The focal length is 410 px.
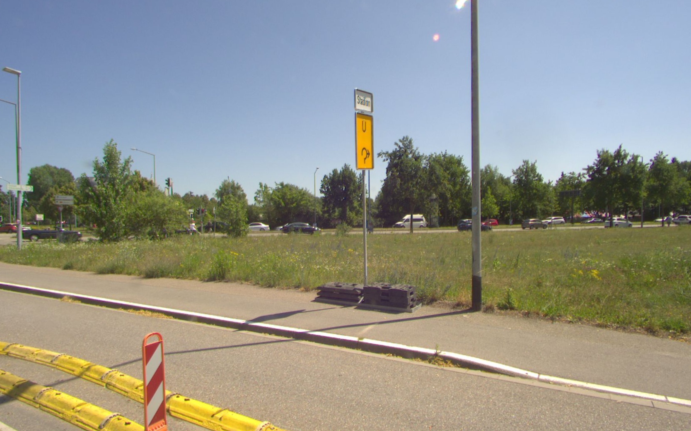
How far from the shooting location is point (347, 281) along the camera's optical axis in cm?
878

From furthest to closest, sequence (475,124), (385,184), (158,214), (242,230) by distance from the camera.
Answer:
(385,184), (242,230), (158,214), (475,124)

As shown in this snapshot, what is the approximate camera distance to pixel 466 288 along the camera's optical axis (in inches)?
319

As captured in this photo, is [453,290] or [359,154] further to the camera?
[453,290]

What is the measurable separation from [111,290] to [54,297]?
4.02 feet

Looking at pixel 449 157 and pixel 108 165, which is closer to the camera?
pixel 108 165

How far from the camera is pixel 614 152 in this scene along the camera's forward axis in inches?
2158

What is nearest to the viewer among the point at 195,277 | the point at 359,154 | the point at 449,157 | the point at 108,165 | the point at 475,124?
the point at 475,124

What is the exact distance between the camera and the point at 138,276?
10.7 metres

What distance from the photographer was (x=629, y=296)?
6.74 meters

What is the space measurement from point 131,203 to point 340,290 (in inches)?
962

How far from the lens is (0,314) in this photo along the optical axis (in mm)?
6976

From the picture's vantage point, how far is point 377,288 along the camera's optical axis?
6700 millimetres

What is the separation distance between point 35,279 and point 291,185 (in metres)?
63.0

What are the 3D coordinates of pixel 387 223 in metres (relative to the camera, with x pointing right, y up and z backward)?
(8.06, -1.44, -79.01)

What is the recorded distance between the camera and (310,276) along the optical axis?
936 centimetres

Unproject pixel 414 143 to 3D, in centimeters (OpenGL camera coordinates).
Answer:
(793, 803, -4750)

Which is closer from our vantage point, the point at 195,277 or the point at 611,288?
the point at 611,288

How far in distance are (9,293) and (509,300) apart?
10.8 m

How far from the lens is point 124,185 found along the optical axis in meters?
24.8

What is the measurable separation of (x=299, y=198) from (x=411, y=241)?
1620 inches

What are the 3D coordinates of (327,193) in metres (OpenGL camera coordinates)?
(-3.28, 3.70, -71.16)

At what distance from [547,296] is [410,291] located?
2355 mm
